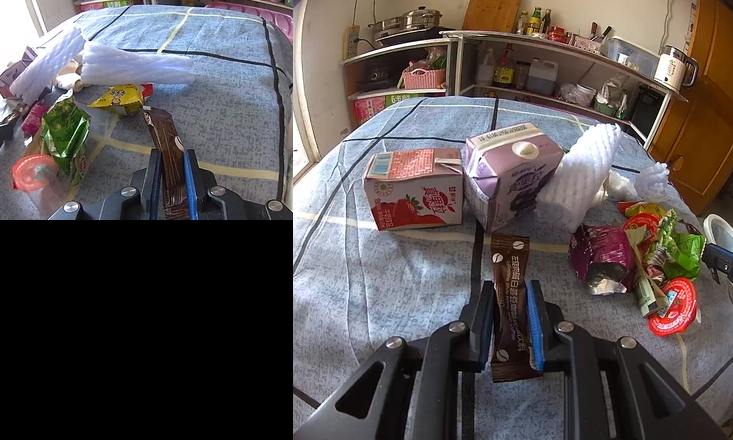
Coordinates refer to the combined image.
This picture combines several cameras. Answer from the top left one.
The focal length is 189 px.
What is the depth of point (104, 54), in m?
0.15
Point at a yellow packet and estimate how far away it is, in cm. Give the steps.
Pixel: (120, 99)
Edge pixels: (116, 86), (116, 113)
Apparent span = 113 - 86 = 27 px
Actual span: about 2.5 cm
Depth = focal length * actual span / apparent span = 189 * 2.5 / 27 = 17.5 cm
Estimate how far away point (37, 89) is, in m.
0.17
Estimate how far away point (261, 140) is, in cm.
14.4
